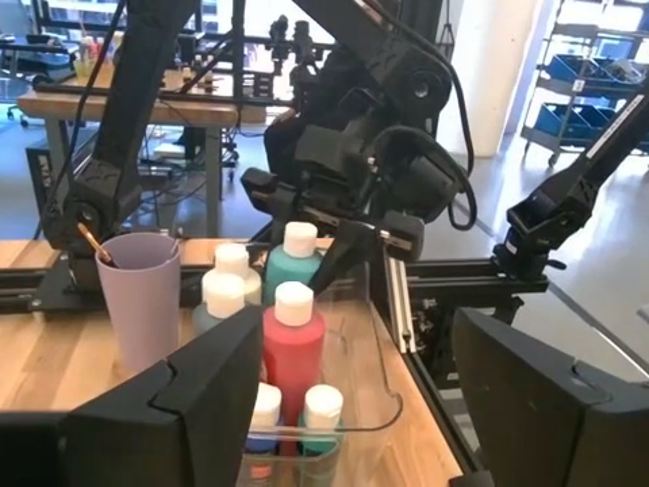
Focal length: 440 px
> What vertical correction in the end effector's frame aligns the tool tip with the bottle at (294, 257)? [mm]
Down 85 millimeters.
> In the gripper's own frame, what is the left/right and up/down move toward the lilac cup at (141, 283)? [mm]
Left 174 millimeters and down 112 millimeters.
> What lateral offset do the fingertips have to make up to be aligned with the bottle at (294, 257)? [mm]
Left 33 millimeters.
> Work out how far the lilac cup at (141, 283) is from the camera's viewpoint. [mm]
400 millimeters.
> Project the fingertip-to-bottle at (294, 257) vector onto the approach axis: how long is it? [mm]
263 millimeters.
